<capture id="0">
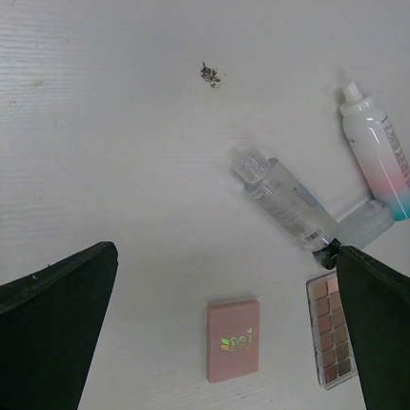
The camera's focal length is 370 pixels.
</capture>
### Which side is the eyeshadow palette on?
right

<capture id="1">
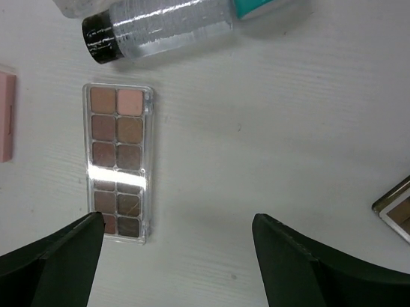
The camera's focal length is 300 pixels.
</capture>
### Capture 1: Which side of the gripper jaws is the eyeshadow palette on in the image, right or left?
left

